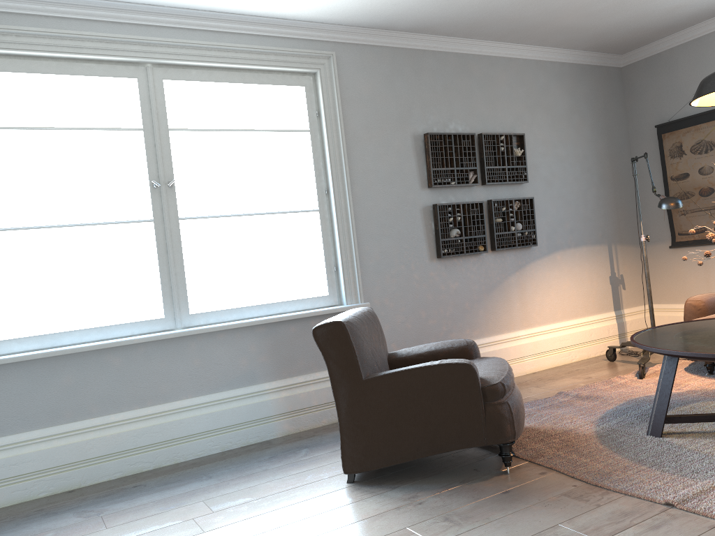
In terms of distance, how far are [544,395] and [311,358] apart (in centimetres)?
163

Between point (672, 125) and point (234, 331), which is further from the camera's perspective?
point (672, 125)

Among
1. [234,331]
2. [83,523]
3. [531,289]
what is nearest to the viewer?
[83,523]

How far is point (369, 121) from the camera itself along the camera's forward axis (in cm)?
452

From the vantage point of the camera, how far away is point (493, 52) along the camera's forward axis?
5.13 m

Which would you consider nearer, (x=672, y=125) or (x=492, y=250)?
(x=492, y=250)

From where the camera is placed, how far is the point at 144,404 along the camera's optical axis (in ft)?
11.9

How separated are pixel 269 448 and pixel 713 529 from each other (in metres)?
2.41

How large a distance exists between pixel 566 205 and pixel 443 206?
1406 millimetres

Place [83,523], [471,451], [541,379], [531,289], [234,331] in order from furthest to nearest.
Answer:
1. [531,289]
2. [541,379]
3. [234,331]
4. [471,451]
5. [83,523]

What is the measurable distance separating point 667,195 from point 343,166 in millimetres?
3189

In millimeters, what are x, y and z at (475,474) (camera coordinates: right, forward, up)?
(552, 2907, -991)

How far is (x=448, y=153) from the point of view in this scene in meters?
4.78

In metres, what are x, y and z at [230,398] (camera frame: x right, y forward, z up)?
(-0.79, 3.88, -0.84)

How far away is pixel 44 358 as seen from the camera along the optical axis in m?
3.40

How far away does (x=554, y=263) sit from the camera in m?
5.36

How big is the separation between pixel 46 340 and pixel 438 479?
7.40ft

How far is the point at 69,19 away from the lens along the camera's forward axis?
3.57m

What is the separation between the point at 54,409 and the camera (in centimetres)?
341

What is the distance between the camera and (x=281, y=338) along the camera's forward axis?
4088 mm

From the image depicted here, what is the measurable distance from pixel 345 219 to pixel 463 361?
176cm

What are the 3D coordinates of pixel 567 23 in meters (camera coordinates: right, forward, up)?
(1.64, 4.84, 1.88)

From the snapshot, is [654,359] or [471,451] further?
[654,359]
